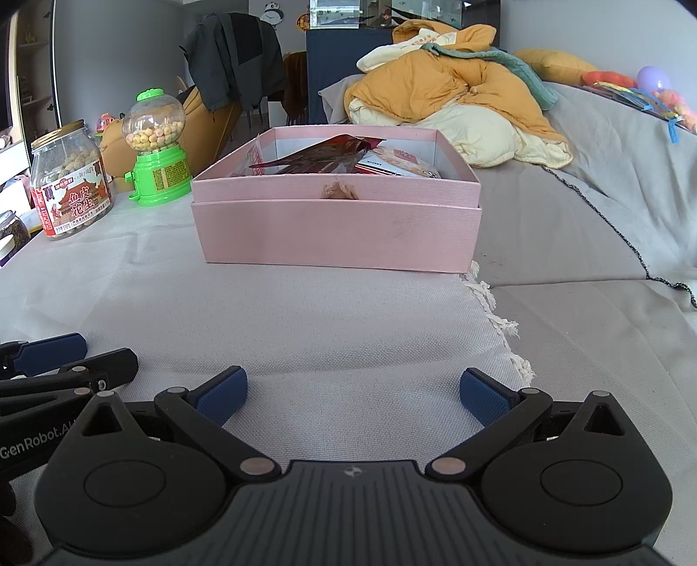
1. From the spot at (295,158), how far is the spot at (192,76)? Use millimetres. Return JSON.
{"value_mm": 1239}
2. From the spot at (570,119), how far is the spot at (427,201)? Use millimetres. Return JSON.
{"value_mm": 882}
3. From the spot at (315,547), how far is the spot at (455,523)? Use millimetres. Return JSON.
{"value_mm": 22}
4. closer to camera: the spot at (570,119) or the spot at (315,547)? Return JSON.
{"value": "spot at (315,547)"}
5. camera to the spot at (192,76) distance pls
Use millimetres. Return JSON.
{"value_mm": 1006}
